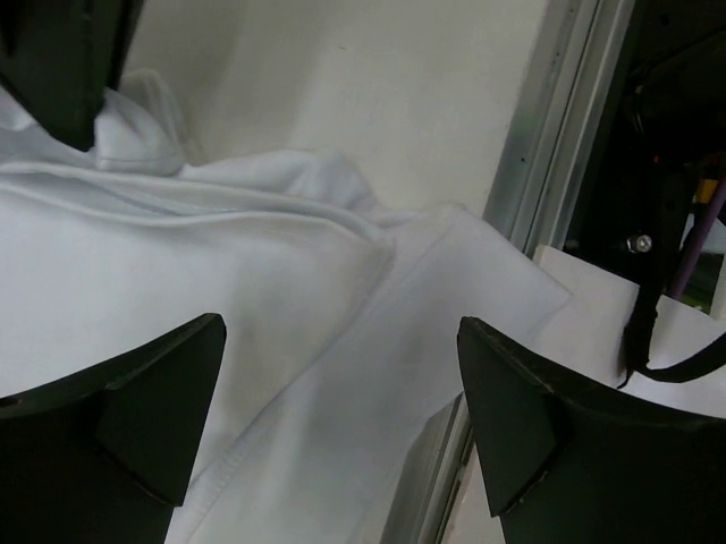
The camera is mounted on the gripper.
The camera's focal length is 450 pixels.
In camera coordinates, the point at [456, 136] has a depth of 233mm.
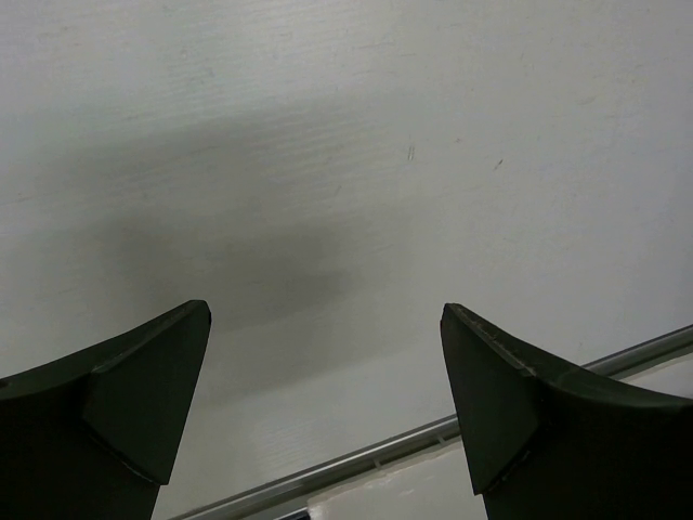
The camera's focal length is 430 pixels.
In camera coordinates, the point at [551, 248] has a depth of 261mm.
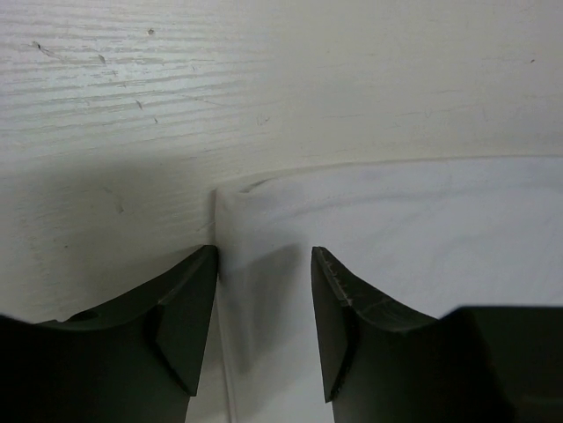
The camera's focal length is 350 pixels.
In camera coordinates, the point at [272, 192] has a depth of 154mm.
